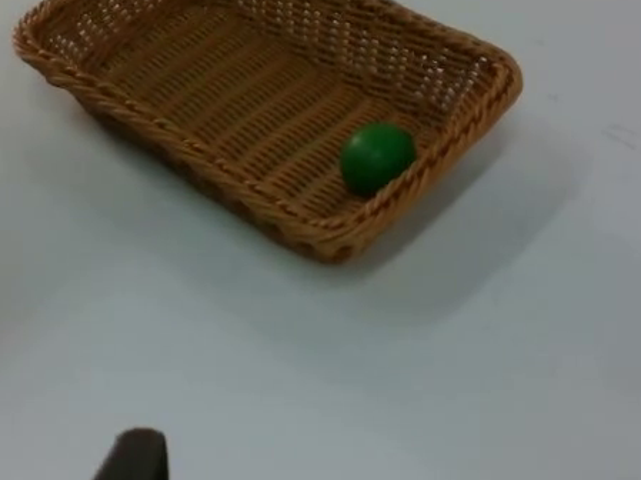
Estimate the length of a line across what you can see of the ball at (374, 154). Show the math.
True span ~ 4.5 cm
Edge pixels: (343, 179), (406, 131)
Span in the image = sqrt((406 - 343)**2 + (179 - 131)**2) = 79 px
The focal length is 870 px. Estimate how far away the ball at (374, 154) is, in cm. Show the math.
Depth = focal length * true span / span in the image = 870 * 4.5 / 79 = 49.6 cm
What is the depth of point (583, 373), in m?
0.46
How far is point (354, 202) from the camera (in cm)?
52.8
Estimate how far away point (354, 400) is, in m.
0.45
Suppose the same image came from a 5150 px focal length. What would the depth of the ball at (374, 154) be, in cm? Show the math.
Depth = focal length * true span / span in the image = 5150 * 4.5 / 79 = 293.4 cm
